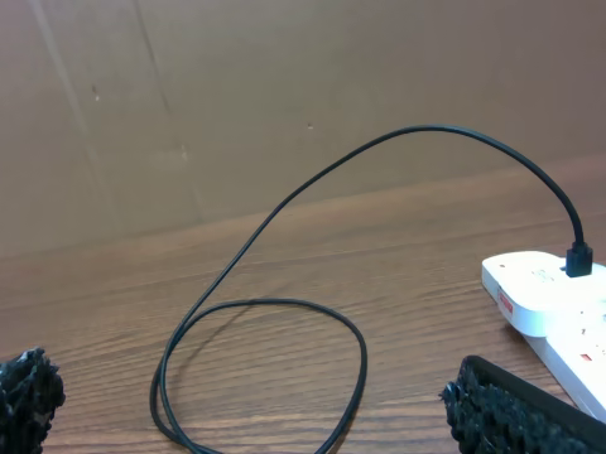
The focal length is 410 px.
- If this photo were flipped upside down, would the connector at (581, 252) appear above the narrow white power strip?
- no
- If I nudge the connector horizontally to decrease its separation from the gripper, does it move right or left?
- left
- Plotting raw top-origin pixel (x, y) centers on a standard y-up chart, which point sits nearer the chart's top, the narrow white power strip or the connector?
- the narrow white power strip
